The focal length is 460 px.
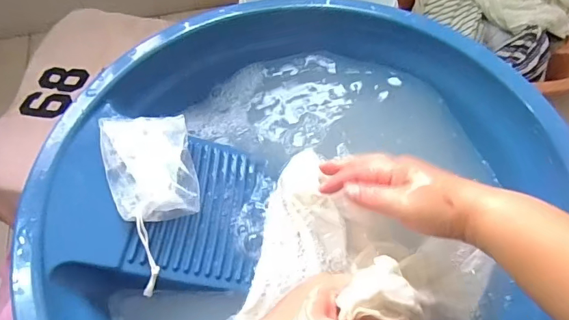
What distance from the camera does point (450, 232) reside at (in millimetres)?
335

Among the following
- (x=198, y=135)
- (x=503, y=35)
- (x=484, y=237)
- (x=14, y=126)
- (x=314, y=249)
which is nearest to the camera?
(x=484, y=237)

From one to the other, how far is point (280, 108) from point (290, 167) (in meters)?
0.08

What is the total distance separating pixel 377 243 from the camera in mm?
453

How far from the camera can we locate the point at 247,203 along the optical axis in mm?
465

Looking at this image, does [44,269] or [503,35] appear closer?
[44,269]

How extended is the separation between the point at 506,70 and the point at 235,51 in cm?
29.3

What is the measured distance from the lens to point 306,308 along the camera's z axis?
0.31 metres

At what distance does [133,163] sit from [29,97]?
1.318 feet

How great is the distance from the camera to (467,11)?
883mm

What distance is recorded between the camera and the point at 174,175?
438 millimetres

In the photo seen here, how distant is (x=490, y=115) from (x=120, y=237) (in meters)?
0.38

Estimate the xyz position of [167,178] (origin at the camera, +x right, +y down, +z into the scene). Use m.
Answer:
(-0.111, 0.017, 0.434)

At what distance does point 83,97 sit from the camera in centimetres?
46.3

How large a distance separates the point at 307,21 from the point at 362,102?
0.12 m

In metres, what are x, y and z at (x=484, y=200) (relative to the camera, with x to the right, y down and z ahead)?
(0.143, 0.029, 0.327)

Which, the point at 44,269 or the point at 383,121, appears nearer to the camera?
the point at 44,269

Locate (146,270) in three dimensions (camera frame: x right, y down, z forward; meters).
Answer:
(-0.122, 0.098, 0.406)

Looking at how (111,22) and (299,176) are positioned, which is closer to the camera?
(299,176)

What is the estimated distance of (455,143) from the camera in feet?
1.64

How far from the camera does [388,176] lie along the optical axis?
1.216ft

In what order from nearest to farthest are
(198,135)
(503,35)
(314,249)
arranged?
(314,249), (198,135), (503,35)

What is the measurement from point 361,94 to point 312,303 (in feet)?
0.92
